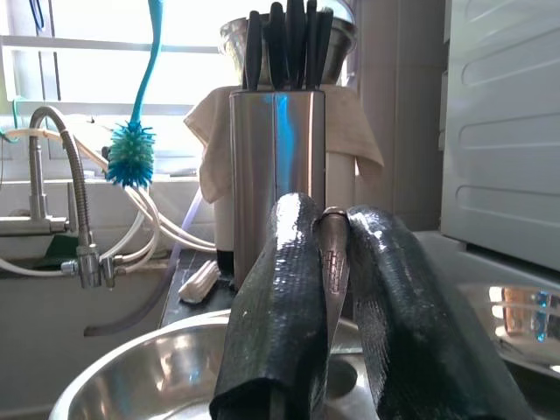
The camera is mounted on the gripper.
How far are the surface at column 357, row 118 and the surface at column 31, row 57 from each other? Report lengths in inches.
22.8 in

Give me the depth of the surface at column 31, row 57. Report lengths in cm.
62.3 cm

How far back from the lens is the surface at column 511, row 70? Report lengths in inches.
16.2 in

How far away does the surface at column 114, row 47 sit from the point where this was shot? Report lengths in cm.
58.7 cm

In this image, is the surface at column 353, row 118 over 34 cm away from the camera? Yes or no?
yes

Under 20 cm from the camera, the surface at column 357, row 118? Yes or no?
no

